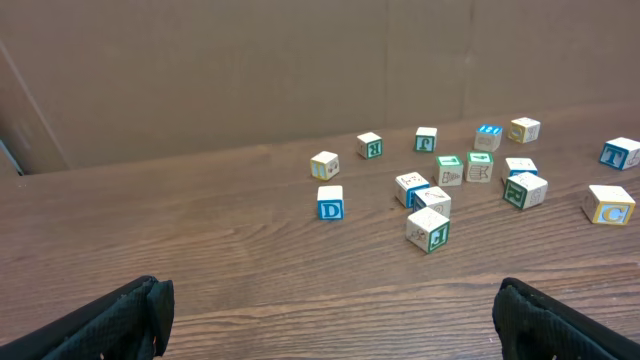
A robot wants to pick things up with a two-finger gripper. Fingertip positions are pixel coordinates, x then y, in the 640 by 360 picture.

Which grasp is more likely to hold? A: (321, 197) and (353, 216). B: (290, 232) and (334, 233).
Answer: A

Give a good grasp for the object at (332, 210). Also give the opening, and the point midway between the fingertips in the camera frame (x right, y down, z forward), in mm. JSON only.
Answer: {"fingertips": [[311, 209], [352, 208]], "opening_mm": 51, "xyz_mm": [14, 34, 399]}

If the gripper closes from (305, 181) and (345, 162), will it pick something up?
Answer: Yes

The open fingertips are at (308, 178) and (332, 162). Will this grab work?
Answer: Yes

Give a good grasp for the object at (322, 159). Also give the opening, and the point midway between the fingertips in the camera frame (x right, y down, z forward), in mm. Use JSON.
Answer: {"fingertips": [[304, 174], [346, 168]], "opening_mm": 62, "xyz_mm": [6, -14, 482]}

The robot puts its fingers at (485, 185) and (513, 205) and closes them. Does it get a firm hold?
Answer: No

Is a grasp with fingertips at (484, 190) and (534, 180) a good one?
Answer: No

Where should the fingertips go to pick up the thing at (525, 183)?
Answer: [[494, 189], [554, 201]]

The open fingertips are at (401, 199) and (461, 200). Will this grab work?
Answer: No

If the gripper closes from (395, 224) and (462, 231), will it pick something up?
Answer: Yes

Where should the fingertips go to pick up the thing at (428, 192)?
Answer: [[400, 241], [456, 207]]

